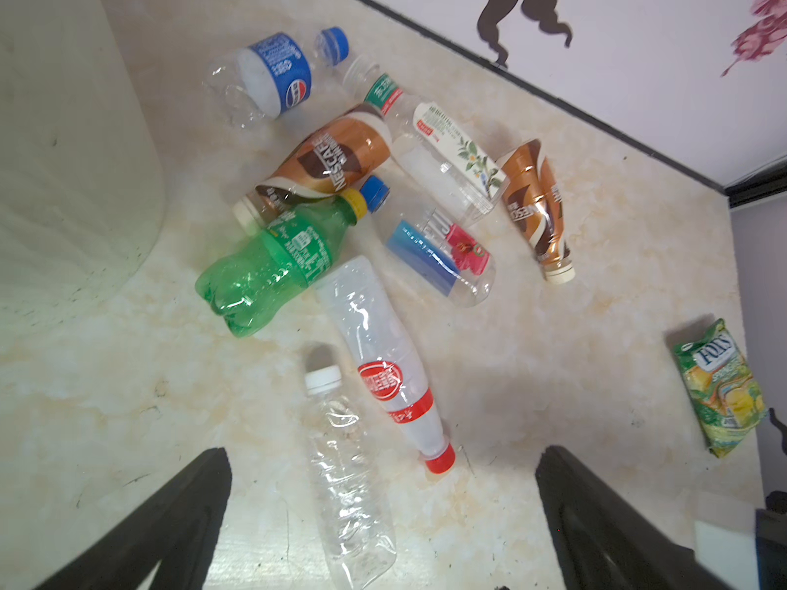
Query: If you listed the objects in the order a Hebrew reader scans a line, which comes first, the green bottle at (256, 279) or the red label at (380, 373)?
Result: the red label
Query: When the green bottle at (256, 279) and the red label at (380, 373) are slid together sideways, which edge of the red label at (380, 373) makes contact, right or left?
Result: left
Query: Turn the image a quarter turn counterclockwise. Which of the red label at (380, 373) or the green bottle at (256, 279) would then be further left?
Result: the green bottle
